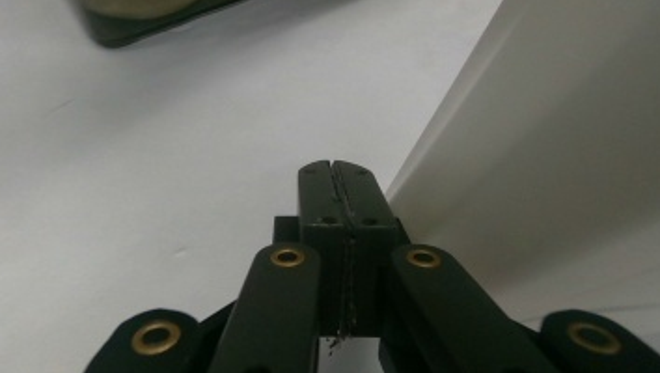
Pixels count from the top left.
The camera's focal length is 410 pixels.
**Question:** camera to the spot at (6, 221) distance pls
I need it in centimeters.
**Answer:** Estimated at 11.1 cm.

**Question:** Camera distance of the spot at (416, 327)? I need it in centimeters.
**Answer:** Approximately 6.3 cm.

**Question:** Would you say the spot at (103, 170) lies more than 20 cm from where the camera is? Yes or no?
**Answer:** No.

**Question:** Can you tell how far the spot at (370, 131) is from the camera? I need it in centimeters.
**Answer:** 14.3 cm or so.

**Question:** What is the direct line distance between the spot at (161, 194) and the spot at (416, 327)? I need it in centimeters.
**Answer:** I get 8.9 cm.

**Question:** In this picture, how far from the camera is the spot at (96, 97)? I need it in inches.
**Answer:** 5.3 in from the camera.

